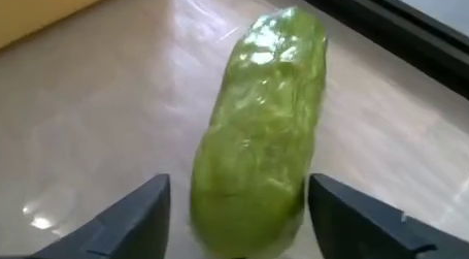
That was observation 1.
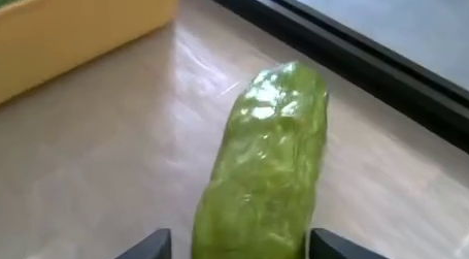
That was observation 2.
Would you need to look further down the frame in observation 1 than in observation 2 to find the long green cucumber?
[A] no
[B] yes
[A]
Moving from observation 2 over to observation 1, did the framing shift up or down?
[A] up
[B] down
[B]
